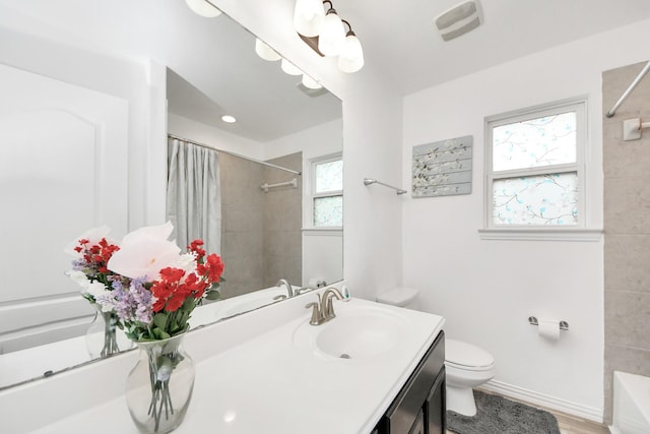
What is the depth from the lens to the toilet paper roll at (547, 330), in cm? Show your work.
Edge pixels: (537, 329), (560, 329)
Actual span across the view ≈ 14.6 cm
Apparent span = 560 - 537 = 23 px
Focal length ≈ 240 px
Distance from the camera = focal length * actual span / apparent span = 240 * 14.6 / 23 = 152.3 cm
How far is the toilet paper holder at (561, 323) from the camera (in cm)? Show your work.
Edge pixels: (527, 319), (568, 326)
Actual span across the view ≈ 27.5 cm
Apparent span = sqrt((568 - 527)^2 + (326 - 319)^2) = 42 px
Distance from the camera = focal length * actual span / apparent span = 240 * 27.5 / 42 = 157.1 cm
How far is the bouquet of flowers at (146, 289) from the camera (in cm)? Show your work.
Edge pixels: (67, 273), (223, 273)
Actual span across the view ≈ 27.5 cm
Apparent span = 223 - 67 = 156 px
Distance from the camera = focal length * actual span / apparent span = 240 * 27.5 / 156 = 42.3 cm
